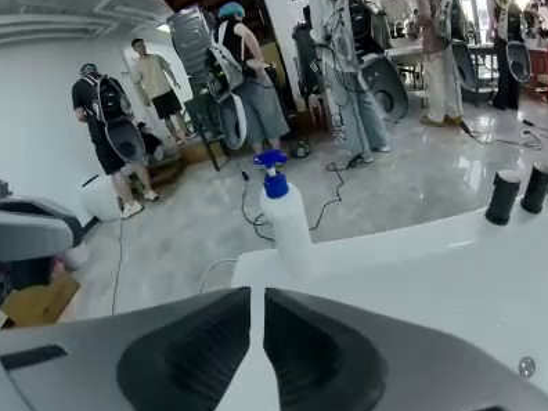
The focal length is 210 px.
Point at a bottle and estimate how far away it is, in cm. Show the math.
Position in the image: (281, 197)
Opposite edges: (267, 220), (303, 206)
Apparent size = √((303 − 267)² + (220 − 206)²) = 39 px
Actual size ≈ 5.0 cm
Distance = focal length × actual size / apparent size = 210 × 5.0 / 39 = 26.9 cm
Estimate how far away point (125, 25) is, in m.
2.975
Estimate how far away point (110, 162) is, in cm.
180.6
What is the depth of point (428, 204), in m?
1.057
